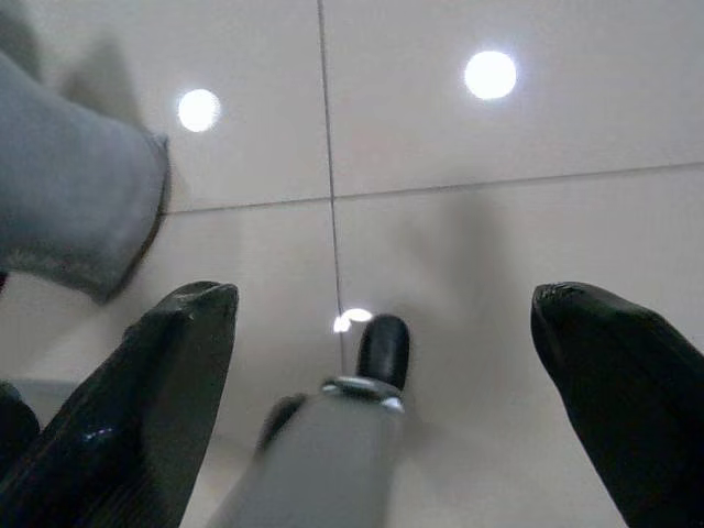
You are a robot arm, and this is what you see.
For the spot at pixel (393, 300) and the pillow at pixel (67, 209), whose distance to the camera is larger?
the spot at pixel (393, 300)

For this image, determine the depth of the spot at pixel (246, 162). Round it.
66 cm

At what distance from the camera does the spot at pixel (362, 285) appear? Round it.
64 cm

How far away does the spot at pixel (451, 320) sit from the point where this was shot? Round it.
62 cm

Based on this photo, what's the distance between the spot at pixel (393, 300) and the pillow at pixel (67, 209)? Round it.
43 cm

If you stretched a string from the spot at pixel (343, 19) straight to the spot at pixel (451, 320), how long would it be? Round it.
46 cm

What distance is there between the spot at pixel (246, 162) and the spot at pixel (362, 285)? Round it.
25 cm

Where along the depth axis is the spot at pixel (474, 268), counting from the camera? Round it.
62 cm

